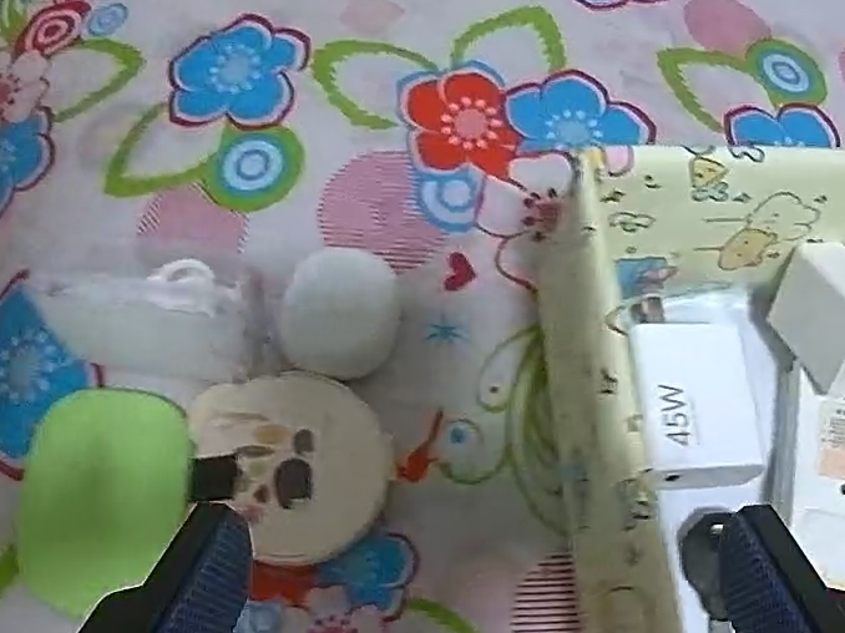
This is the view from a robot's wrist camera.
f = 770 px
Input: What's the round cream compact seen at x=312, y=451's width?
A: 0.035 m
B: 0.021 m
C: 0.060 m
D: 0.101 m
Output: C
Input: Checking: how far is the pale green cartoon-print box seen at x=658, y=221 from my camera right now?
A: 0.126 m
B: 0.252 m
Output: B
